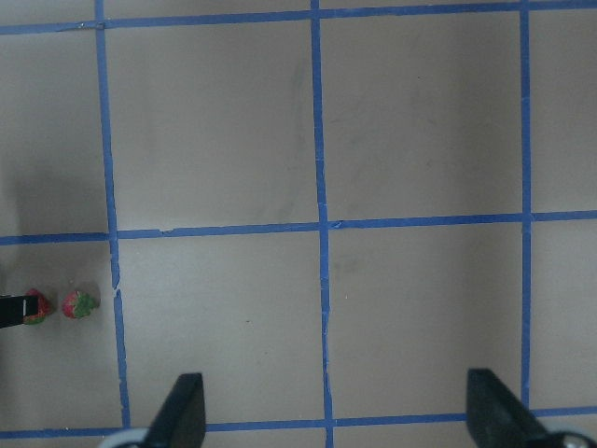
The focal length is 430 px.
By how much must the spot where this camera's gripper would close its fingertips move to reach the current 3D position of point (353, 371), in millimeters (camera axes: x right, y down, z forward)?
(52, 118, 359)

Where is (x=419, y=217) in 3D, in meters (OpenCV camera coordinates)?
(0.139, -0.009, 0.503)

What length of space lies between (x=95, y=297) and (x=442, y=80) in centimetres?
47.2

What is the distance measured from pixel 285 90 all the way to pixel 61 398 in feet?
1.483

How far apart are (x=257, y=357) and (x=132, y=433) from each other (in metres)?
0.179

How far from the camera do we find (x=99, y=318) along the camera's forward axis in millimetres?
510

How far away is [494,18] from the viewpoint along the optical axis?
48.3 centimetres

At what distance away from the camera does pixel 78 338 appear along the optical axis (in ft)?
1.680

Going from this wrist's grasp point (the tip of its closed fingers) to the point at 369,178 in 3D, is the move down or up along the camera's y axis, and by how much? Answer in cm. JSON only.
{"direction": "up", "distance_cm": 11.2}

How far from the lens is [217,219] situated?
50.2 centimetres

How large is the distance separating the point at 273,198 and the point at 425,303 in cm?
21.8

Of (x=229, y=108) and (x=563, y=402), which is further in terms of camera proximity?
(x=563, y=402)

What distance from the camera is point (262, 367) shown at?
51.8cm

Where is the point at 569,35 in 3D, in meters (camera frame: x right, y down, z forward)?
(0.304, -0.214, 0.485)

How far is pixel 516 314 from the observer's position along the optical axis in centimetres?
51.4

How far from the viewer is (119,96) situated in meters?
0.488

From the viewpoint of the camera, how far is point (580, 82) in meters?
0.490

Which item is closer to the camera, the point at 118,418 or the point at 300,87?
the point at 300,87

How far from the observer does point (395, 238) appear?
506mm

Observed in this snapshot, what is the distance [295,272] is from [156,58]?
288mm

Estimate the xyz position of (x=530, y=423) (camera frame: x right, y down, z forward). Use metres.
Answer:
(0.059, 0.051, 0.111)

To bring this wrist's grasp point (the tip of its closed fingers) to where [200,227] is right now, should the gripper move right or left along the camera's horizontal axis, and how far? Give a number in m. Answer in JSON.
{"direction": "left", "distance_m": 0.128}

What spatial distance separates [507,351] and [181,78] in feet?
1.631

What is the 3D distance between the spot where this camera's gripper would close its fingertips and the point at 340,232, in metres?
0.349
